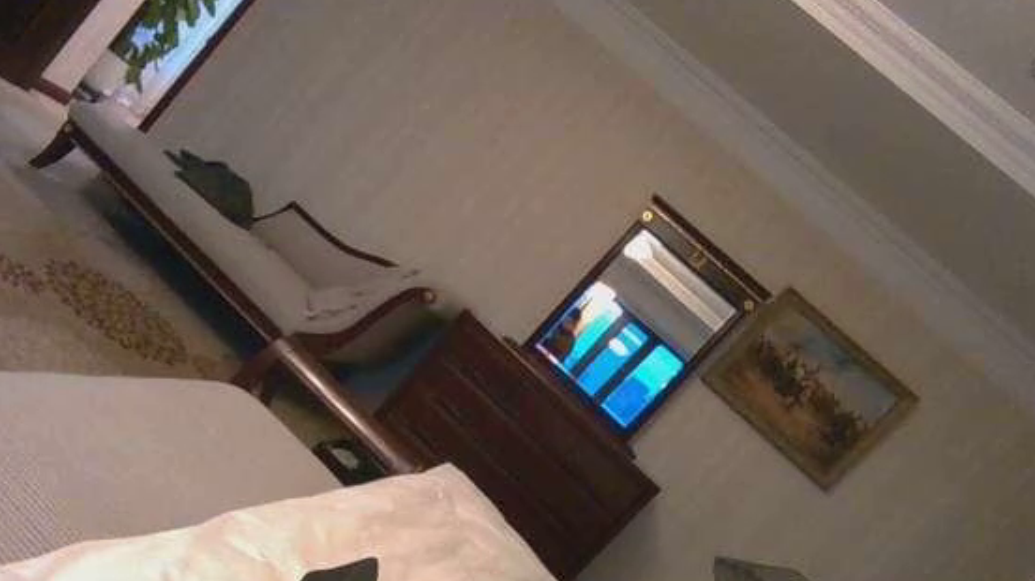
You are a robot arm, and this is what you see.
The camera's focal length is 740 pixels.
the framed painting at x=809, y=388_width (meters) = 0.86
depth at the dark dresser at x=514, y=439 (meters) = 3.19
